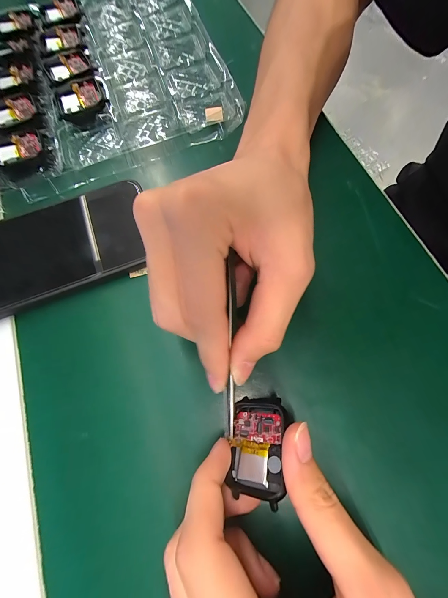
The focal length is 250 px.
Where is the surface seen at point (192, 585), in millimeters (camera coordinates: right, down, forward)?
(-11, 100, 87)

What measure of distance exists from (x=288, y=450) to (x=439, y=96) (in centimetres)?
186.3

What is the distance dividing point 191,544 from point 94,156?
0.276 m

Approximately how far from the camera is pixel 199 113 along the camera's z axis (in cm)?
22.9

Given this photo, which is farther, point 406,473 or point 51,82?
point 51,82

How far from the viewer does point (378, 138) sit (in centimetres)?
128.0

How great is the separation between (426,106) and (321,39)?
1.623m

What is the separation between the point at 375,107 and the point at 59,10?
1.397 metres

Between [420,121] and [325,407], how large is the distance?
5.853 feet

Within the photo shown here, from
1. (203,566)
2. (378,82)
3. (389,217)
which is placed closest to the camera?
(203,566)

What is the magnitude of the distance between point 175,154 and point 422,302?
229 millimetres

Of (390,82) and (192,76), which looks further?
(390,82)

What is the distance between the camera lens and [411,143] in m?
1.349

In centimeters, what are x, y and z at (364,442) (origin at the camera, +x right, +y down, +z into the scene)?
(8.2, 8.4, 14.6)

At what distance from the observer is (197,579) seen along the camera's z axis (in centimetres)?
8.7

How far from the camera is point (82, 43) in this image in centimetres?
26.3

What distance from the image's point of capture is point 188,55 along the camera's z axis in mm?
259

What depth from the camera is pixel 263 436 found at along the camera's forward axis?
0.134 metres

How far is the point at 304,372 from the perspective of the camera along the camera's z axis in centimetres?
15.8

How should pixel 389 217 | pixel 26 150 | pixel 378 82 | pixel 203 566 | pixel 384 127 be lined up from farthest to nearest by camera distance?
pixel 384 127 → pixel 378 82 → pixel 26 150 → pixel 389 217 → pixel 203 566

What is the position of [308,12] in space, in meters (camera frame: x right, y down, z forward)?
(0.064, -0.215, 0.187)

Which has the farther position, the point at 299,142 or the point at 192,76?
the point at 192,76

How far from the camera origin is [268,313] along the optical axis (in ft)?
0.391
